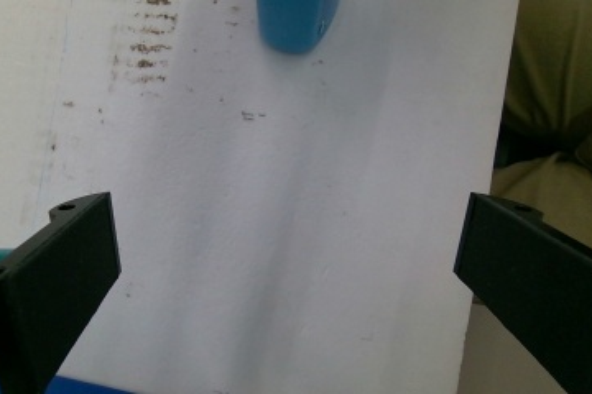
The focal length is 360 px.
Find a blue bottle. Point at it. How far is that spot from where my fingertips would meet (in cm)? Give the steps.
Where the fingertips would meet: at (285, 220), depth ≈ 11.4 cm
Blue bottle: at (295, 20), depth ≈ 20.0 cm
Ahead = object depth - fingertip depth = 20.0 - 11.4 = 8.6 cm
Right of the fingertips ≈ 1.3 cm
Down from the fingertips ≈ -10.7 cm
Straight-line distance = sqrt(ahead^2 + right^2 + down^2) = sqrt(8.6^2 + 1.3^2 + (-10.7)^2) = 13.8 cm
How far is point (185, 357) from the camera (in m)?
0.235
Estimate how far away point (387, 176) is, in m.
0.233
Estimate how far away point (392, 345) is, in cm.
22.8
